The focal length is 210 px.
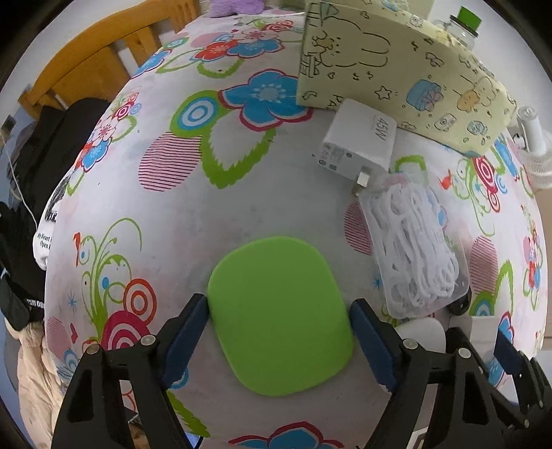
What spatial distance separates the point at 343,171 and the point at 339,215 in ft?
0.100

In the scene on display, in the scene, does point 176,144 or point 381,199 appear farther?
point 176,144

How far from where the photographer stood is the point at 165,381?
0.056 meters

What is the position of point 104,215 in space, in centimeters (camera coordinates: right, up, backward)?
(-14.1, 2.1, -12.9)

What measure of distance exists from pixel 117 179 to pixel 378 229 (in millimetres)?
204

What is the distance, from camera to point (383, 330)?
0.079 metres

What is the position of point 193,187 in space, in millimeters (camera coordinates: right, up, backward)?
(-59, 37, -134)

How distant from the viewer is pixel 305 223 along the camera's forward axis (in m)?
0.128

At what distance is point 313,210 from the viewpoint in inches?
5.13

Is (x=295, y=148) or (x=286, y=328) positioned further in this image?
(x=295, y=148)

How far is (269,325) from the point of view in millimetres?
106

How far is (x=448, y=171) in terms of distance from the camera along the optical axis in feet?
0.465

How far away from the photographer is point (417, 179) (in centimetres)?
13.8

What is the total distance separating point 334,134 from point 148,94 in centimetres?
21.3

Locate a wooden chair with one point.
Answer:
[90,72]

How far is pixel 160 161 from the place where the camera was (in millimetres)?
139

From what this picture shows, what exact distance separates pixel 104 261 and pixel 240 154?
13.2cm
